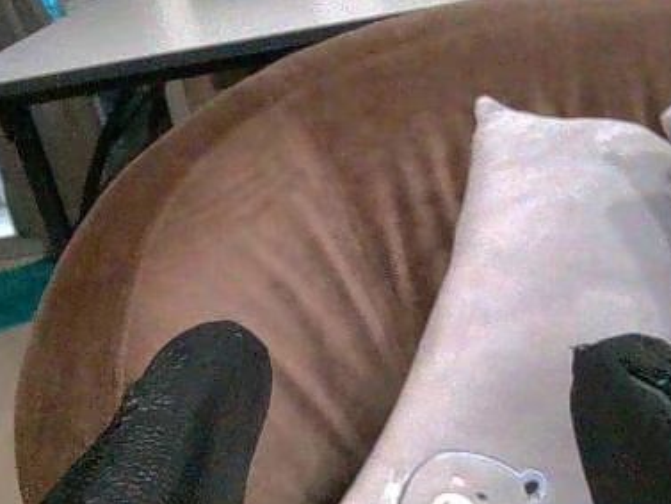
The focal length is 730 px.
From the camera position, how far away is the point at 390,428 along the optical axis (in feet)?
1.58

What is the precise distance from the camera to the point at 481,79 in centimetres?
65.1

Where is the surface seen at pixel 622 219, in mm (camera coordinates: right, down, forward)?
(200, -22, 501)

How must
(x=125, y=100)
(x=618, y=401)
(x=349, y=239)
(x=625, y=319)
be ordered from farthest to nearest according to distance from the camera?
(x=125, y=100) → (x=349, y=239) → (x=625, y=319) → (x=618, y=401)

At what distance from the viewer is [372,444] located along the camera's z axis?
2.018 feet

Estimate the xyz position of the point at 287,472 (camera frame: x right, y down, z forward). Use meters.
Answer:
(-0.036, 0.165, 0.534)

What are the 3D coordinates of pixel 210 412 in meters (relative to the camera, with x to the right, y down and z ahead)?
(-0.013, 0.017, 0.075)

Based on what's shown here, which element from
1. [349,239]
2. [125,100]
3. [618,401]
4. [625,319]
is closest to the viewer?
[618,401]

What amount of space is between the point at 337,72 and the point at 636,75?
263 millimetres

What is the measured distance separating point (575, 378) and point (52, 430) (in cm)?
43.6

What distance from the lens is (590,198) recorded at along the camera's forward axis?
517 millimetres

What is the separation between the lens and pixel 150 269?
20.72 inches

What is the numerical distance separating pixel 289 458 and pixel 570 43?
43.4 cm

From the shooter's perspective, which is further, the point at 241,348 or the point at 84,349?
the point at 84,349

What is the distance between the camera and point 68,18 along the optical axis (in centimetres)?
112.6

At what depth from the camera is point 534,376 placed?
0.45 metres

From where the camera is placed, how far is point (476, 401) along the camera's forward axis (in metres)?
0.45

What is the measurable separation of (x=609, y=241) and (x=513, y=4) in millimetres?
295

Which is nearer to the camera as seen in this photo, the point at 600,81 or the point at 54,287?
the point at 54,287

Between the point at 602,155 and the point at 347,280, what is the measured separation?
0.22 metres

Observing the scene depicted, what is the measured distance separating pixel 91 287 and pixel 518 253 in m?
0.30

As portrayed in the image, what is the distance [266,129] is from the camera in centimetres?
62.7

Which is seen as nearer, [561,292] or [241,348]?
[241,348]
